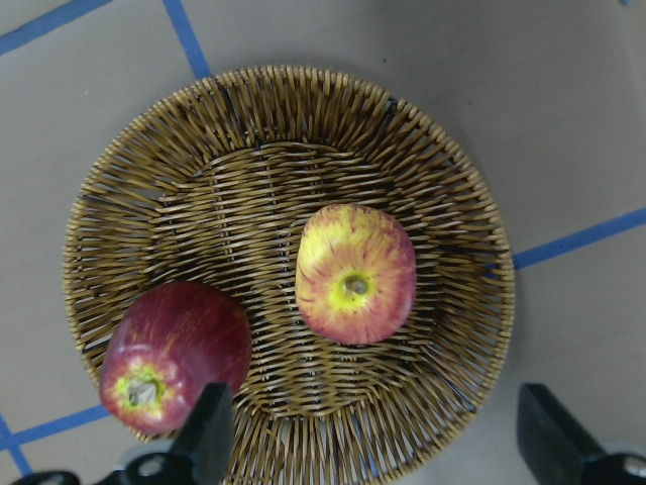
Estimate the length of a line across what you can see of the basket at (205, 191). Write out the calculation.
True span ≈ 24.4 cm
Edges: (64, 275), (513, 275)
Apparent span = 513 − 64 = 449 px
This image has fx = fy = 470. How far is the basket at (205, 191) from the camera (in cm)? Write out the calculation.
Depth = focal length × true span / apparent span = 470 × 24.4 / 449 = 25.5 cm
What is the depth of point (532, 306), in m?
0.291
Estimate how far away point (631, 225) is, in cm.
27.8
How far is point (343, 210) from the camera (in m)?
0.230
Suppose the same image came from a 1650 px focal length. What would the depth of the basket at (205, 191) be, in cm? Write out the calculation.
Depth = focal length × true span / apparent span = 1650 × 24.4 / 449 = 89.7 cm
